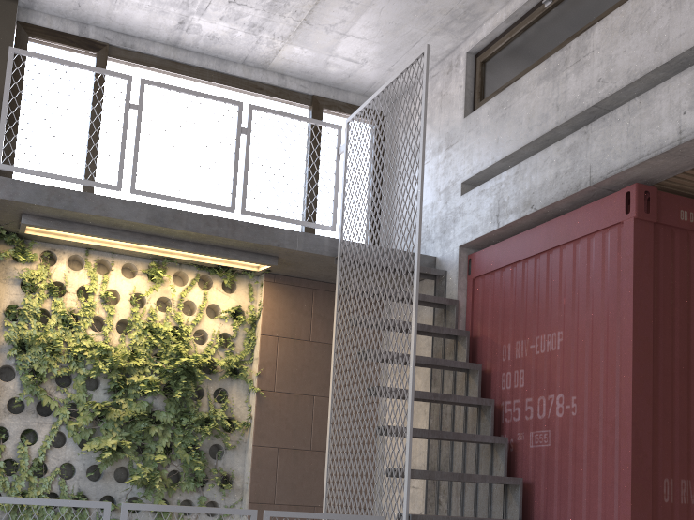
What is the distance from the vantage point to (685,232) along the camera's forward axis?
555cm

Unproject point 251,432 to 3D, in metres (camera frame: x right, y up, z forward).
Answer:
(-0.85, -1.53, 7.17)

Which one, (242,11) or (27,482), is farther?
(242,11)

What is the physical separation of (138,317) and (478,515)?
131 inches

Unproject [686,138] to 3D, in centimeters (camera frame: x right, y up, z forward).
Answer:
(193, 68, 495)

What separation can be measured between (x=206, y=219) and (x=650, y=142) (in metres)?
3.24

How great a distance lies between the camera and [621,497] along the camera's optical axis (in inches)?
195

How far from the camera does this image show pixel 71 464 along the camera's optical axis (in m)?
6.65

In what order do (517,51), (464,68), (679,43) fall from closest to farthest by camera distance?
(679,43) < (517,51) < (464,68)

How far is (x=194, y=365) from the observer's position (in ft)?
23.4

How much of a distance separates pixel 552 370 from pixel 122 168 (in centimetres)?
353

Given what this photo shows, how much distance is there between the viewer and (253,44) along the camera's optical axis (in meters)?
7.80

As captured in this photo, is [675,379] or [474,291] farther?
[474,291]

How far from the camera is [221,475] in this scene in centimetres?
707

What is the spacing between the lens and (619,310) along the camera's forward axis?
5.33m

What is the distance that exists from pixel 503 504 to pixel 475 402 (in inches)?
30.6

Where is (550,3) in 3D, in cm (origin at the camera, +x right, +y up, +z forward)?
(152, 190, 660)

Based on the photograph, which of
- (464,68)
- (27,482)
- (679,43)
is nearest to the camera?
(679,43)

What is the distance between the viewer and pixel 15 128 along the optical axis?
707cm

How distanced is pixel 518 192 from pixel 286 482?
3156 mm

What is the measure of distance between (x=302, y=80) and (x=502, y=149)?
250 cm

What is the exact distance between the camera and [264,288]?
750 cm
